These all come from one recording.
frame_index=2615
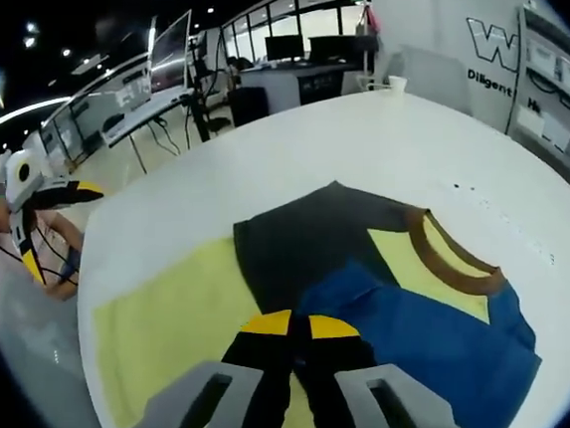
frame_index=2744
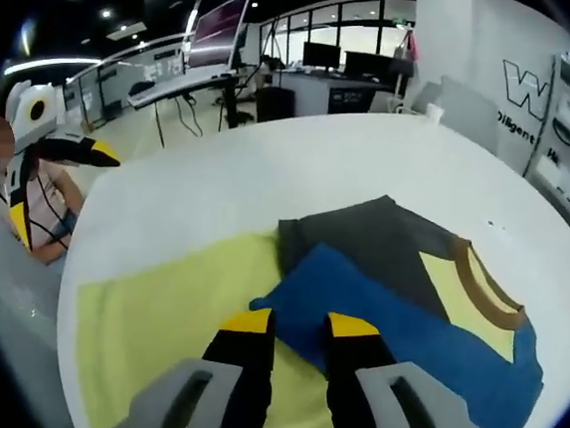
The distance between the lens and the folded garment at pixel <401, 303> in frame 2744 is 13.7cm.
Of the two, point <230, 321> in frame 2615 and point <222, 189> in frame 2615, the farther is point <222, 189> in frame 2615.
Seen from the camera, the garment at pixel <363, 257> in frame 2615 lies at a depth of 18.7cm.
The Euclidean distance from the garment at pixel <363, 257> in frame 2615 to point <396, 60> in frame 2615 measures 232.4cm.
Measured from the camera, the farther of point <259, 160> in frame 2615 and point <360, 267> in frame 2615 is point <259, 160> in frame 2615.
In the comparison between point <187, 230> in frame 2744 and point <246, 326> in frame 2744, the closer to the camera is point <246, 326> in frame 2744.
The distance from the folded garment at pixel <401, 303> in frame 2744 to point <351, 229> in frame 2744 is 8.4cm.
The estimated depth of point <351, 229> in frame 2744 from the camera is 19.2cm.
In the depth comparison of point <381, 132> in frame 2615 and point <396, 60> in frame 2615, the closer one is point <381, 132> in frame 2615.
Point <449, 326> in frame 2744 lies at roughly 11.5cm from the camera.
